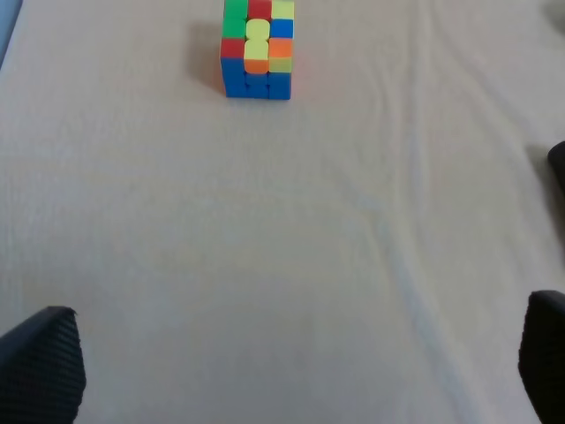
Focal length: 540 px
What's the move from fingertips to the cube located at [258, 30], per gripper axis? Left: 2.0 cm, up: 3.5 cm and forward: 34.8 cm.
